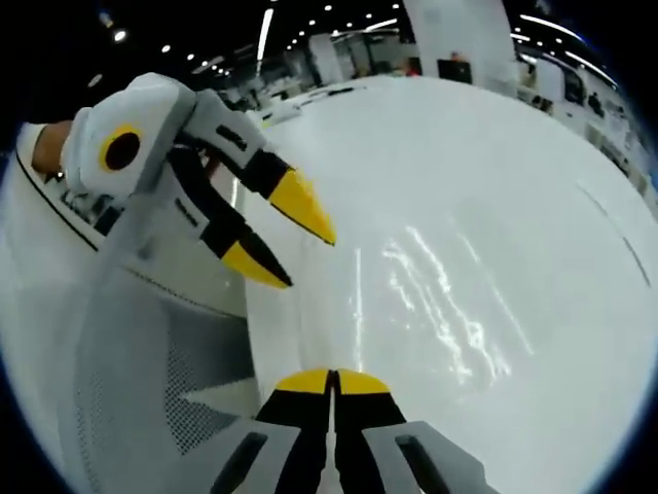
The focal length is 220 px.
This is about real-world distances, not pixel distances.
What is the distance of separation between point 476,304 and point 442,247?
2.70 inches

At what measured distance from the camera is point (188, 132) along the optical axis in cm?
10.0

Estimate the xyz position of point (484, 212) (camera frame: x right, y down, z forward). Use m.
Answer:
(0.187, -0.058, 0.210)

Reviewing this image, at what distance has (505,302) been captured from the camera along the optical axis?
142 millimetres

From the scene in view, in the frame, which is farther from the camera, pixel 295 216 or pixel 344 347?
pixel 344 347

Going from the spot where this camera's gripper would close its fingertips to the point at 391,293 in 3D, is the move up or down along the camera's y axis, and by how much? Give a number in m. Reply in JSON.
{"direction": "up", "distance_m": 0.027}

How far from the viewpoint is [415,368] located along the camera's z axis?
0.447 feet

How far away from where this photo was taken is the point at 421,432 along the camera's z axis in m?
0.048

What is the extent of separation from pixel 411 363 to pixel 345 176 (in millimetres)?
282

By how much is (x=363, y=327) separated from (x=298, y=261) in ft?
0.339

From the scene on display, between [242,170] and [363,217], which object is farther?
[363,217]

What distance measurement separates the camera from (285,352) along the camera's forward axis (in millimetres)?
170

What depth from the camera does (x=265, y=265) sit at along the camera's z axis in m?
0.147

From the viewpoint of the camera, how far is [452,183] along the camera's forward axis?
0.842 feet

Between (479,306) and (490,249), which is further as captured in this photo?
(490,249)

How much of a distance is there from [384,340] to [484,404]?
99mm

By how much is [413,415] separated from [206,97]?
25.0cm

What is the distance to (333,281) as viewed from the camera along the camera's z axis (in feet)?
0.675

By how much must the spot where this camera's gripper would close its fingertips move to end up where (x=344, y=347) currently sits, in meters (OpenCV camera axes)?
(0.000, 0.013, 0.034)

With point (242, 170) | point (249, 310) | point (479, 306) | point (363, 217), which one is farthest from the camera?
point (363, 217)

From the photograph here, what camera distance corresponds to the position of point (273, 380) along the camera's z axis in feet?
0.510

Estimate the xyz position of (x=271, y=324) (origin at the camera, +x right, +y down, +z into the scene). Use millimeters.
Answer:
(-54, 59, 191)

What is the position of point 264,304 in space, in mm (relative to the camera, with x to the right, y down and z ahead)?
(-65, 43, 207)

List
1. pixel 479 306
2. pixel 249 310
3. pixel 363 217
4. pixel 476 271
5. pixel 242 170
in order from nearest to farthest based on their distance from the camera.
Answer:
1. pixel 242 170
2. pixel 479 306
3. pixel 476 271
4. pixel 249 310
5. pixel 363 217

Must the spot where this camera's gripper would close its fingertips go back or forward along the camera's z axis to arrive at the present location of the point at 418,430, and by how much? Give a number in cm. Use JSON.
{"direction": "back", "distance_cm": 7.9}

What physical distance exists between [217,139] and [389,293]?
17.8 centimetres

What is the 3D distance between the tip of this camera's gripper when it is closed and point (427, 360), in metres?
0.064
